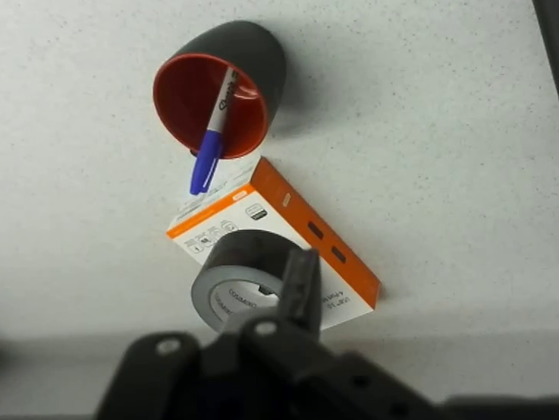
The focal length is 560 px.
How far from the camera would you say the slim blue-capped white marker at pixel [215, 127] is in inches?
17.2 inches
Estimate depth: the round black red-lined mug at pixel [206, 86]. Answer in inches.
19.0 inches
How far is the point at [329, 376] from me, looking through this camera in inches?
3.7 inches
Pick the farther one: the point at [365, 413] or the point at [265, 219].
The point at [265, 219]
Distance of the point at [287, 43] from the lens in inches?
18.1 inches
